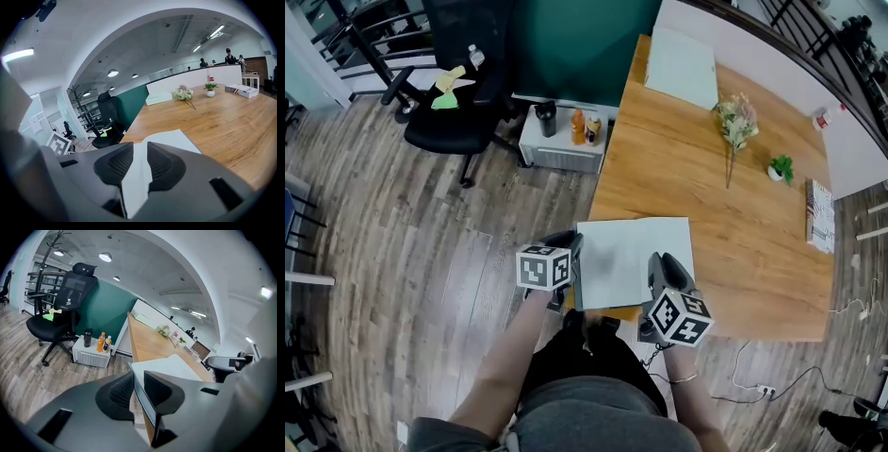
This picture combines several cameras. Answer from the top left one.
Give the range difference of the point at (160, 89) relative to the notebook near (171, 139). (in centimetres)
Depth difference is 63 cm.

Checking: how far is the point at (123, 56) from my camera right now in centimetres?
I'd estimate 314 cm.

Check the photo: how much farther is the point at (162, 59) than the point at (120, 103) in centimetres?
Something like 300 cm.

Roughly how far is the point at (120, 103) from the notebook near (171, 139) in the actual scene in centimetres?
approx 107 cm

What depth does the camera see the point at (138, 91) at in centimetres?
Its depth is about 98 cm.

